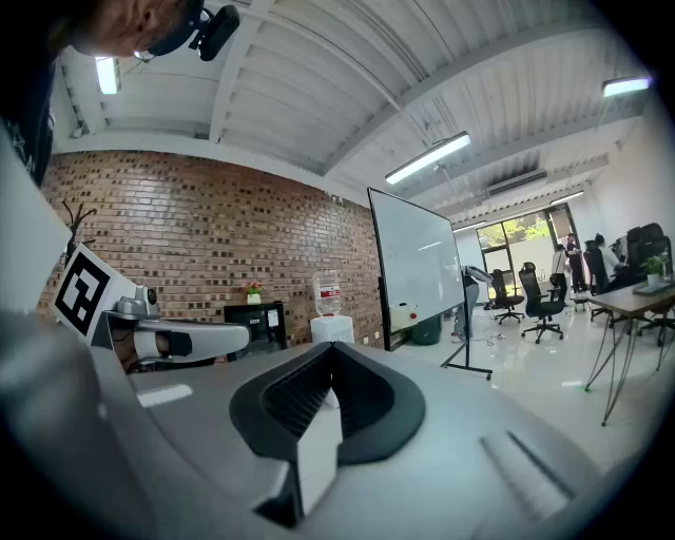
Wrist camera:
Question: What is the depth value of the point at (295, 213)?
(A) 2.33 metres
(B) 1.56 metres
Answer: B

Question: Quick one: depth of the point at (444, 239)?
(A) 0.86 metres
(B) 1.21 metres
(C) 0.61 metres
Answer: B

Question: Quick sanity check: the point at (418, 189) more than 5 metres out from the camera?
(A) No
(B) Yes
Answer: A

